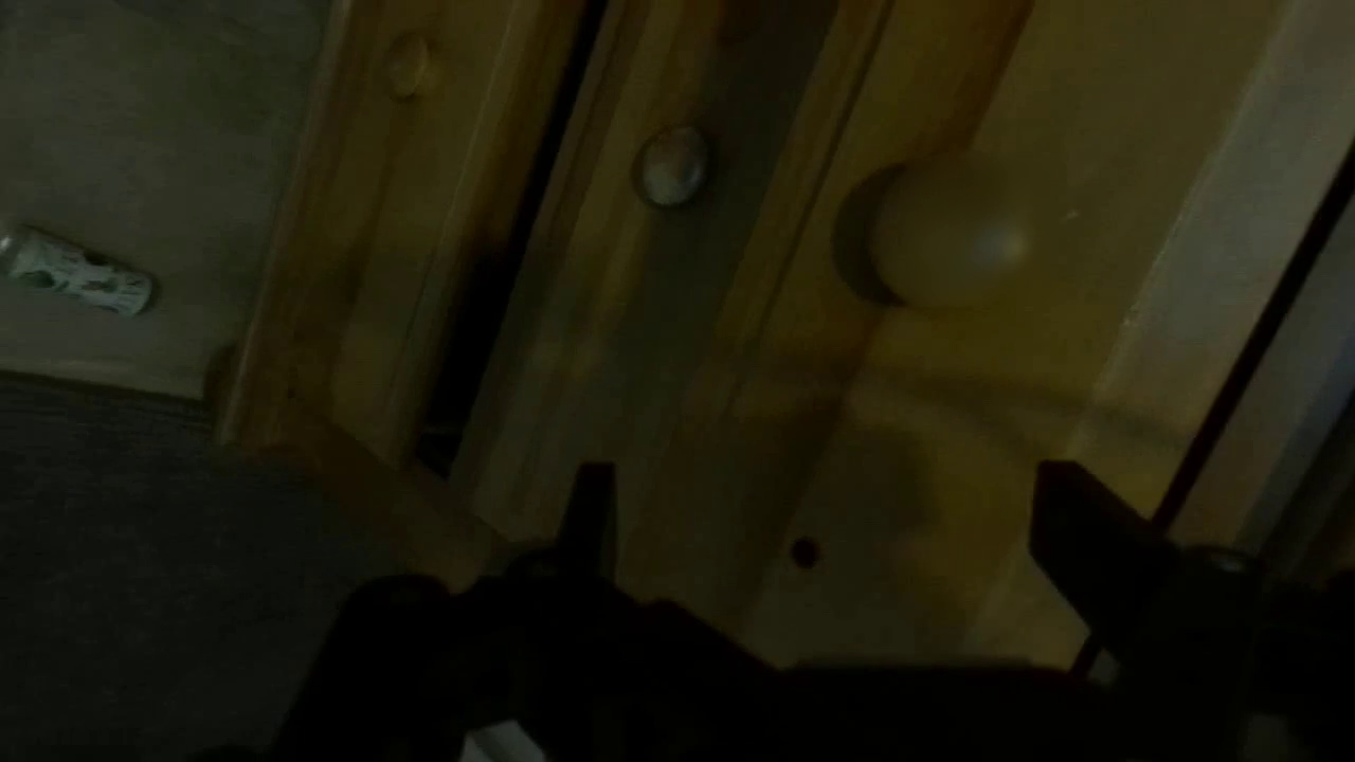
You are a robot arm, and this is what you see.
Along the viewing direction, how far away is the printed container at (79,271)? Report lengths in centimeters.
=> It's 63.2 centimeters away.
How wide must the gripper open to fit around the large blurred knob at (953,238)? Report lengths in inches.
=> Somewhere near 1.7 inches.
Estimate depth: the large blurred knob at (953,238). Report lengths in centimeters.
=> About 21.1 centimeters from the camera.
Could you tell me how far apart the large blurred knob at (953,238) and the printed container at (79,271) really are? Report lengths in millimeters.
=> My estimate is 705 millimeters.
